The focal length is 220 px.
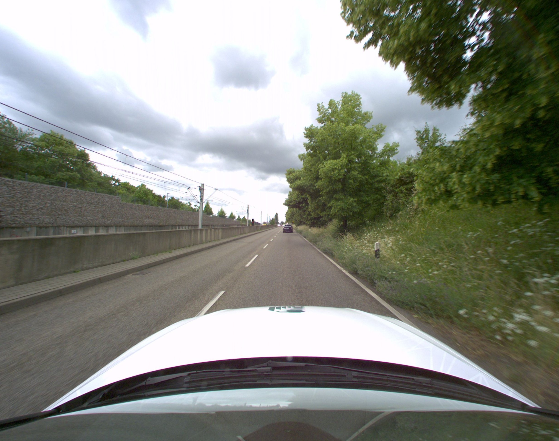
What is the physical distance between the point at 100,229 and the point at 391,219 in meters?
21.3

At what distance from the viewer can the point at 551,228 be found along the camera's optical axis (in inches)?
164

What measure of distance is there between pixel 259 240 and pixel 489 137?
64.1 feet

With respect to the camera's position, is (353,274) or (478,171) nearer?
(478,171)

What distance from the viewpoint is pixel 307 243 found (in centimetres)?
1802

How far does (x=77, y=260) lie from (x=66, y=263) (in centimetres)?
34

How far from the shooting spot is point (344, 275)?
660cm

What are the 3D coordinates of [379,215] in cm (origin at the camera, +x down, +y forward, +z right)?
(-34, 1501, 687)

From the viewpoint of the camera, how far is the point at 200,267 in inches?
316

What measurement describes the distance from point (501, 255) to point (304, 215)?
2524 centimetres

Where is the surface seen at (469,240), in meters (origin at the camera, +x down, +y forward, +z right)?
(0.51, 5.79, 5.07)

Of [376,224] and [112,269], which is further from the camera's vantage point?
[376,224]

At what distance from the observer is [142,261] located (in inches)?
329

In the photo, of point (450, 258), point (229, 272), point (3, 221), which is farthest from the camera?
point (3, 221)

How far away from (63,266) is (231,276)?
14.3 ft

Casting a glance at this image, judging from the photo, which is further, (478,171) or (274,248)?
(274,248)

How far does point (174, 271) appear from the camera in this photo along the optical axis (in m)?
7.35

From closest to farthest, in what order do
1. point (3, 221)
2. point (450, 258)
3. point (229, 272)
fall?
point (450, 258)
point (229, 272)
point (3, 221)

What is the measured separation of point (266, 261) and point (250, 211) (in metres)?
51.6

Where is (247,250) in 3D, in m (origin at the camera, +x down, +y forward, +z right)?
(1.75, 13.11, -1.86)

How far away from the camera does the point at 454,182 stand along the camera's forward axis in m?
3.32

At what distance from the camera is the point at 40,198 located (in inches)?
560

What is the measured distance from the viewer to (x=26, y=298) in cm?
428
